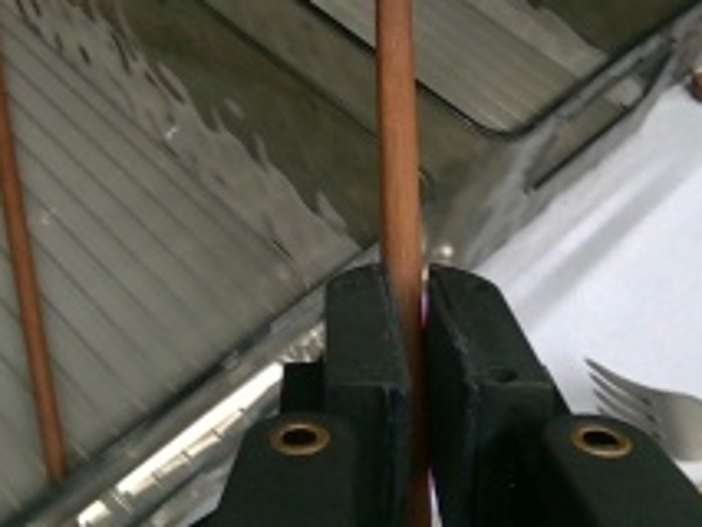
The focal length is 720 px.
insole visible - nope
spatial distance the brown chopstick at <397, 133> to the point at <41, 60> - 9 inches
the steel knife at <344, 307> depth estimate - steel knife not visible
